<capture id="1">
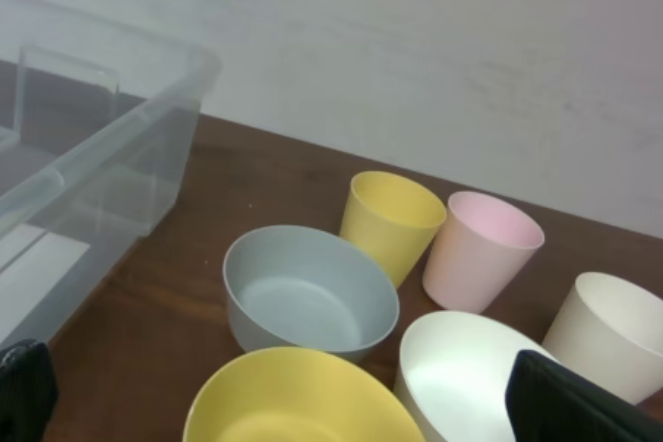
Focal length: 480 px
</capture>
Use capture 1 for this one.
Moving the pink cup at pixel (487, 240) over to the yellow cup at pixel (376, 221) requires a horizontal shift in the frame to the left.
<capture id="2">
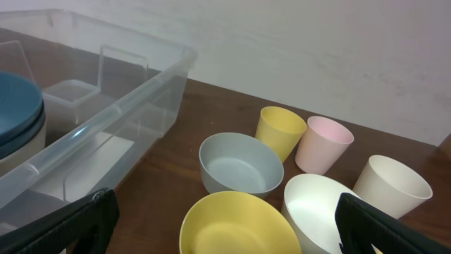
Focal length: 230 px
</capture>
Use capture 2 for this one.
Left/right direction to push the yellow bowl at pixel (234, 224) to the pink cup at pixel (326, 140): right.
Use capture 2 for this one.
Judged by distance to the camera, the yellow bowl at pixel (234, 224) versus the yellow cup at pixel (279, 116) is closer.
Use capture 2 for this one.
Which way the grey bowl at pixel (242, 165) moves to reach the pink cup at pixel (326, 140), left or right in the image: right.
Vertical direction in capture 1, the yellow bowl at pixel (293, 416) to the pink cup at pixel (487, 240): up.
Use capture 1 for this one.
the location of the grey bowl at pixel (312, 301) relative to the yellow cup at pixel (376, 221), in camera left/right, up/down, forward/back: 1.7 in left, 2.4 in down and 0.9 in forward
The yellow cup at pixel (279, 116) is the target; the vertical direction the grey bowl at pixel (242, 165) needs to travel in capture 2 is up.
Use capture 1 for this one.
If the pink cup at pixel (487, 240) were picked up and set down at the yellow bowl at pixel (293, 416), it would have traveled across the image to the left.
